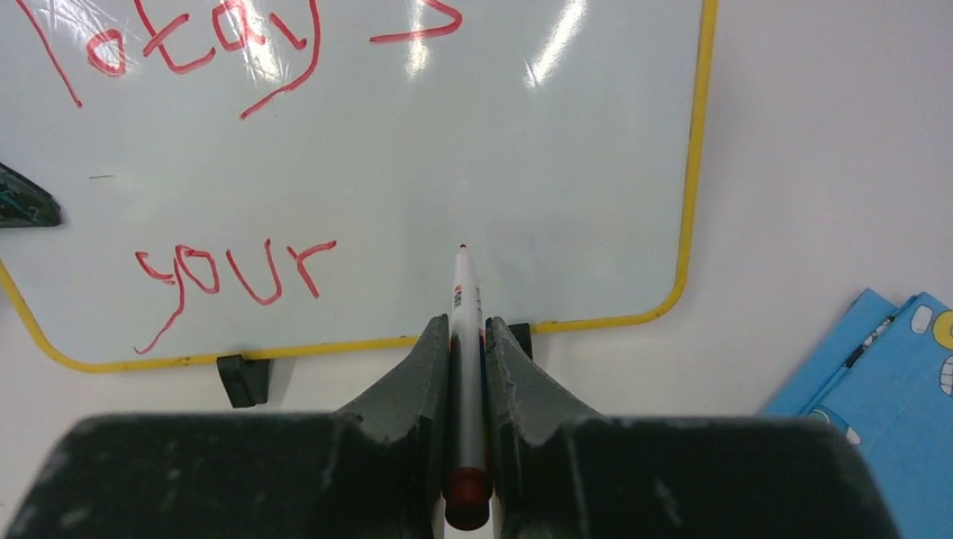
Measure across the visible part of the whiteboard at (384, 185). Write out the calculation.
Real size: about 31.9 cm
Endpoints: (41, 185), (693, 185)
Size in pixels = 693 - 41 = 652 px
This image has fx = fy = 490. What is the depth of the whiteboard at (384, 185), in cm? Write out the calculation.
Depth = focal length * real size / size in pixels = 490 * 31.9 / 652 = 24.0 cm
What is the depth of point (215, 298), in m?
0.261
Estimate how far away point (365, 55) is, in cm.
21.1
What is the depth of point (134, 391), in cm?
28.9
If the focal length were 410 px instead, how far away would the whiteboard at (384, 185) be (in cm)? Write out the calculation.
Depth = focal length * real size / size in pixels = 410 * 31.9 / 652 = 20.1 cm
